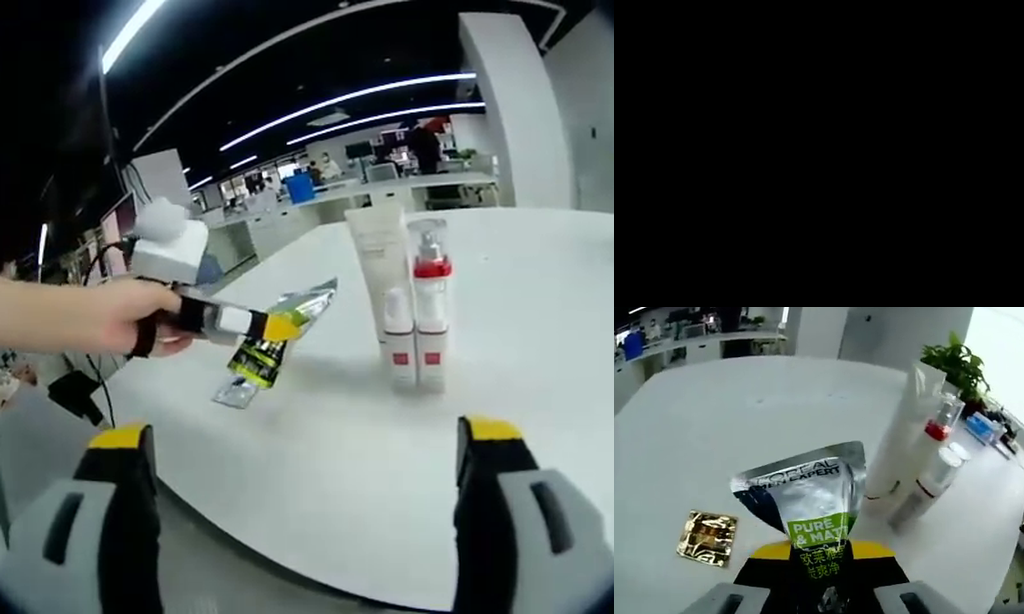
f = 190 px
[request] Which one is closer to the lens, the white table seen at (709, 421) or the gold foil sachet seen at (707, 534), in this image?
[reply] gold foil sachet
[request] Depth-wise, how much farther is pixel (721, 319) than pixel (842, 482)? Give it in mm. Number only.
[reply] 2423
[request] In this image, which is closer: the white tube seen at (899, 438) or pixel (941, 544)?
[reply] white tube seen at (899, 438)
